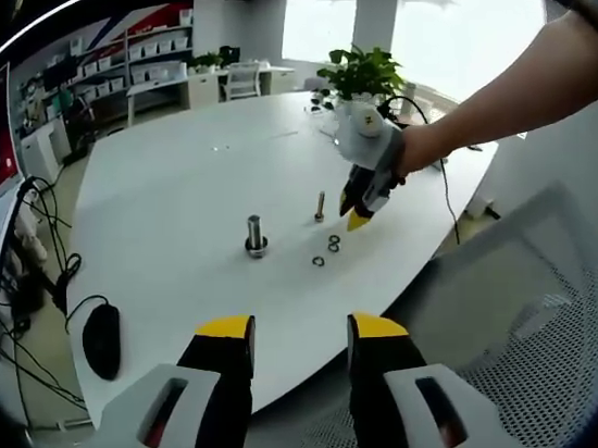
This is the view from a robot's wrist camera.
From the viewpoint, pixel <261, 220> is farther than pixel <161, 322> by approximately 166 mm.
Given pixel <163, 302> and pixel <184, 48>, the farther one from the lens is pixel <184, 48>.
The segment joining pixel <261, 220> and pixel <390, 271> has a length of 246 mm.
